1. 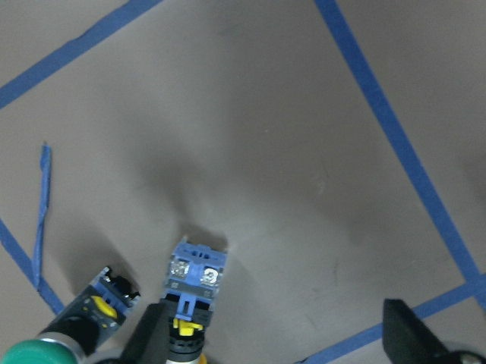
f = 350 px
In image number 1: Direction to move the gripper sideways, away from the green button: right.
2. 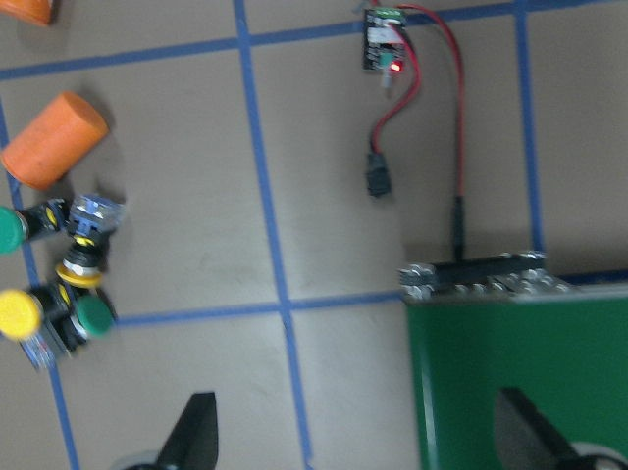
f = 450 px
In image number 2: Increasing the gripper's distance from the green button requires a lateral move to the right.
